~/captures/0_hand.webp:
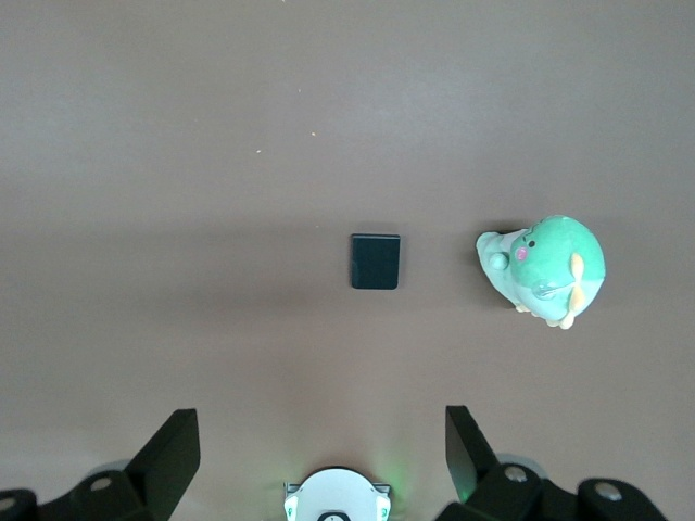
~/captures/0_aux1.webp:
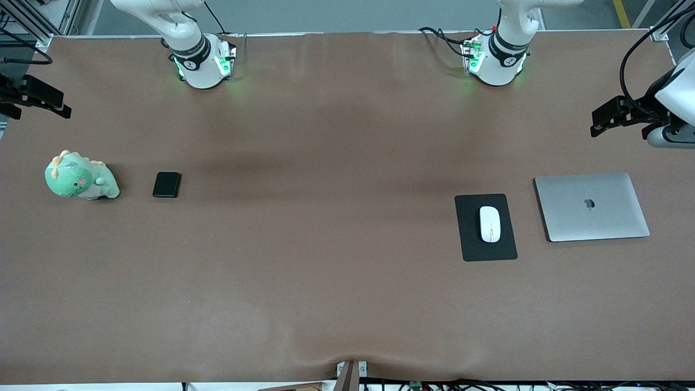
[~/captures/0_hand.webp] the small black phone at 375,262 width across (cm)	7.3
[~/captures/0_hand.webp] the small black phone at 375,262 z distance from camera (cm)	63.4
